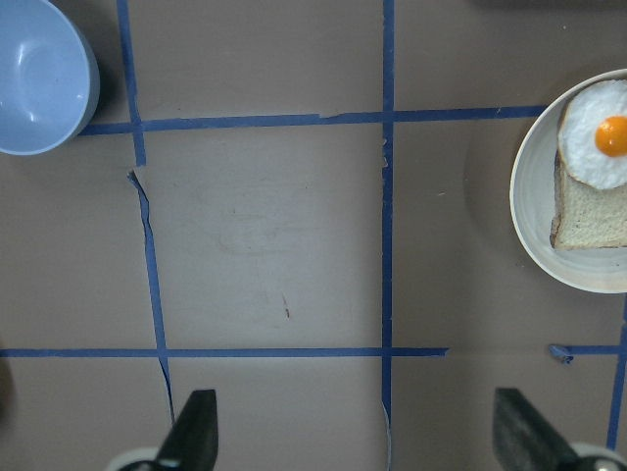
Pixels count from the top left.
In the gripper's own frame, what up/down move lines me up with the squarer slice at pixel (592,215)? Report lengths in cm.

The gripper should go 5.0 centimetres up.

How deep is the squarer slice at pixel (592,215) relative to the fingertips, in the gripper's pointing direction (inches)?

10.4 inches or so.

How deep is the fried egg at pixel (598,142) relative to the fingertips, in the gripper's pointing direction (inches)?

9.6 inches or so.

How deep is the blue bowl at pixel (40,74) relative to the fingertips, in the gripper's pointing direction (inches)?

11.6 inches or so.

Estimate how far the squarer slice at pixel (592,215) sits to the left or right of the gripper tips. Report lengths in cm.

About 24.3 centimetres right, I think.

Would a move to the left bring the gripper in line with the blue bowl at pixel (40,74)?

yes

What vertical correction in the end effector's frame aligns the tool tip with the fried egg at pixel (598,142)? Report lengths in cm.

Move 11.4 centimetres up.

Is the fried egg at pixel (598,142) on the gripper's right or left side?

It's right for the fried egg at pixel (598,142).

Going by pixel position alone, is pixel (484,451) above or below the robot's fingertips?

In the frame, pixel (484,451) is below the robot's fingertips.

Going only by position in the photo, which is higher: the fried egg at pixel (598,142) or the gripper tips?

In the photo, the fried egg at pixel (598,142) appears higher than the gripper tips.

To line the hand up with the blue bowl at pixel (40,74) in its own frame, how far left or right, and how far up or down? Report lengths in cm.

Go 27.7 centimetres left and 18.4 centimetres up.

